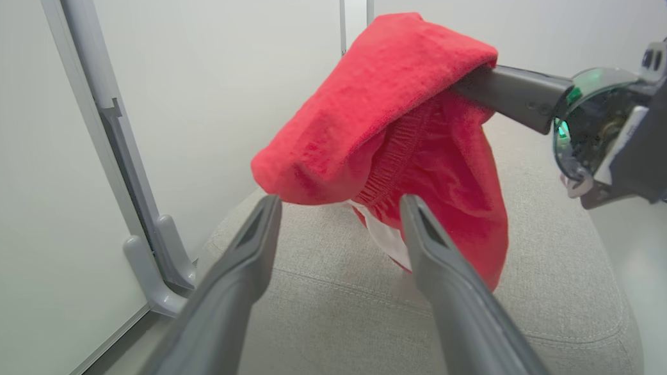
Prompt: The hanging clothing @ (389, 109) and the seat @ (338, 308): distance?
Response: 27.4 cm

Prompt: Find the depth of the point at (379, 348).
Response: 33.2 cm

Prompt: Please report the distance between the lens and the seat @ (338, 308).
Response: 35.0 cm

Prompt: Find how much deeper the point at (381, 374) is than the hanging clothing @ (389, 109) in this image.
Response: 20.5 cm

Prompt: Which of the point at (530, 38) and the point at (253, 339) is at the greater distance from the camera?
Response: the point at (530, 38)

